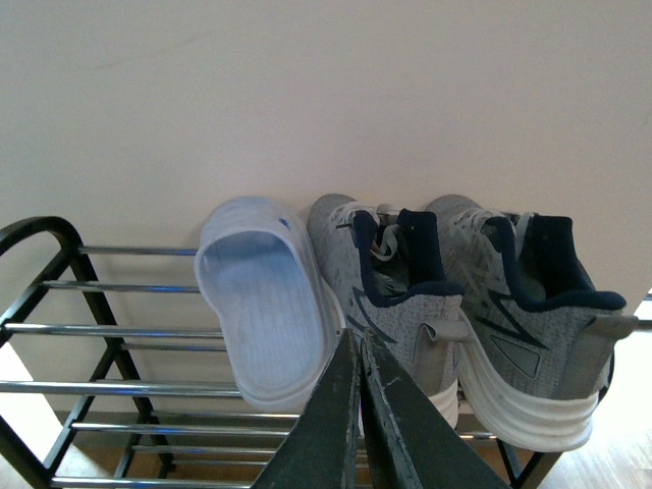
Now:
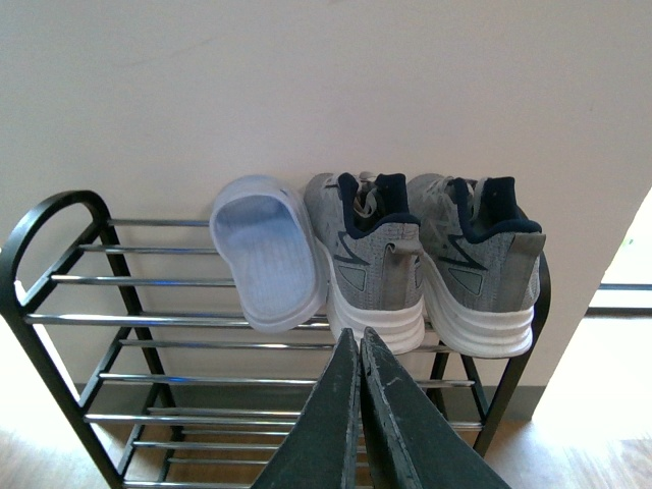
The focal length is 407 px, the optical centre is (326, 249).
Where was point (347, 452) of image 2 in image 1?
on the gripper
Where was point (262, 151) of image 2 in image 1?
[258, 169]
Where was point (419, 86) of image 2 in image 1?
[444, 94]
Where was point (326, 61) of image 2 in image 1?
[334, 65]
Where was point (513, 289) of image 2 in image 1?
[582, 376]
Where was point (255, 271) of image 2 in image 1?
[249, 324]
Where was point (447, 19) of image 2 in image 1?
[482, 15]
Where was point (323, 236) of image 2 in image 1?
[332, 282]
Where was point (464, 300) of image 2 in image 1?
[512, 380]
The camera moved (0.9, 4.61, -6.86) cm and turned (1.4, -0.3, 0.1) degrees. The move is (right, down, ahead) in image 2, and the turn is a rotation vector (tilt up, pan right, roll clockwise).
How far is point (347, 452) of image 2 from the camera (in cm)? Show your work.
In image 1: it moves with the camera, so can't triangulate
Depth by eye ≈ 6.2 cm
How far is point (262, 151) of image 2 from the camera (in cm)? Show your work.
In image 1: (258, 169)
Lens distortion: small
Without the rotation = (258, 169) rotated by (-1.4, 0.3, -0.1) degrees = (260, 179)
Parallax in y = 179 − 151 = 28 px
Pixels from centre = 179 − 249 = -70 px
Depth = (focal length × move down − pixels from centre × move ahead) ÷ parallax = (407 × 4.61 − (-70) × (-6.86)) ÷ 28 = (1876.27 − 480.2) ÷ 28 = 1396.07 ÷ 28 = 49.9 cm
